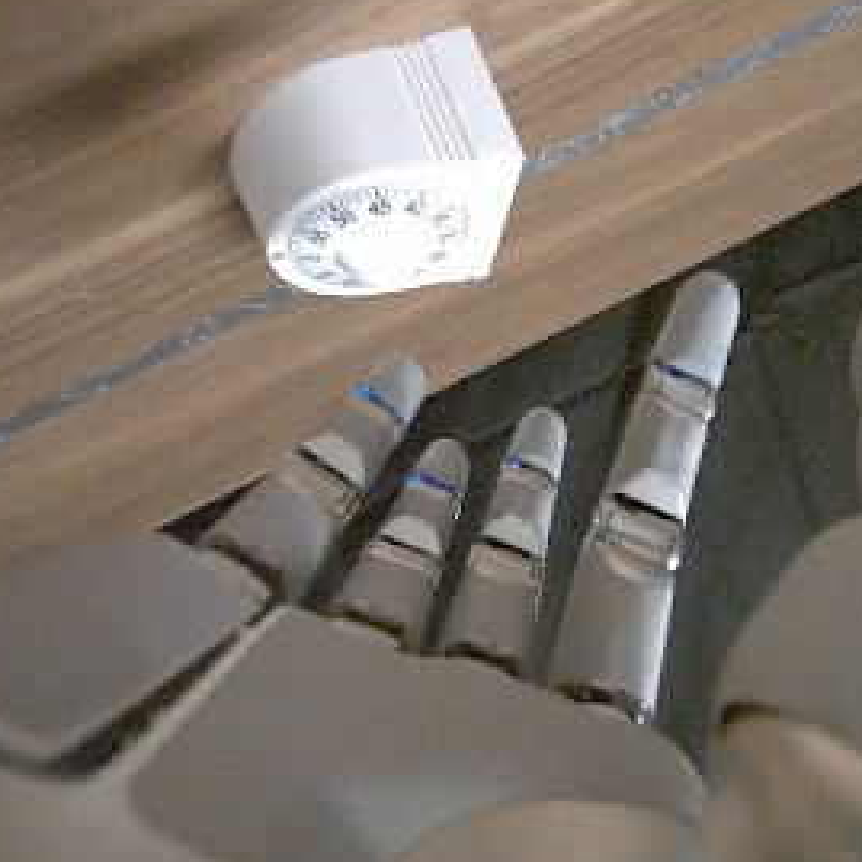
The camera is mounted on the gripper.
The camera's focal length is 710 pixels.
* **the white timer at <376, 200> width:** 9.1 cm
